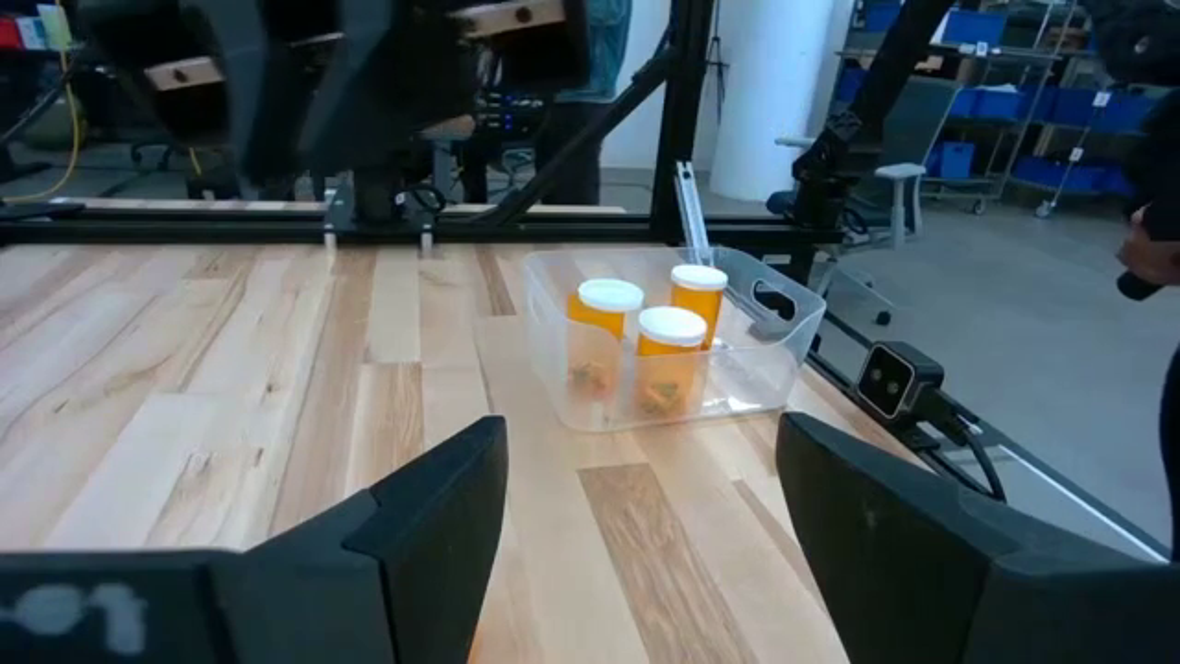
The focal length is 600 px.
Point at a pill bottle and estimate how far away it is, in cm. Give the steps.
Location: (697, 279)
Endpoints: (672, 299), (719, 311)
Span in the image = sqrt((719 - 672)^2 + (311 - 299)^2) = 49 px
Actual span ≈ 3.5 cm
Distance = focal length * actual span / span in the image = 600 * 3.5 / 49 = 42.9 cm
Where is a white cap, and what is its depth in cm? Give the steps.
Location: (673, 325)
Endpoints: (640, 326), (707, 326)
Span in the image = 707 - 640 = 67 px
Actual span ≈ 4.4 cm
Distance = focal length * actual span / span in the image = 600 * 4.4 / 67 = 39.4 cm
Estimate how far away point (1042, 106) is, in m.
4.086
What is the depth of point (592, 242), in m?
0.792
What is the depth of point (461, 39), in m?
0.221
